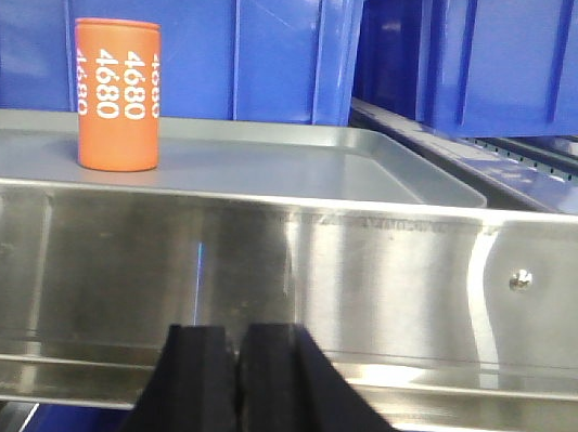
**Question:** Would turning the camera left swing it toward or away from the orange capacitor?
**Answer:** Toward.

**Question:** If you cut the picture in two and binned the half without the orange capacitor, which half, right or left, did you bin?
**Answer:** Right.

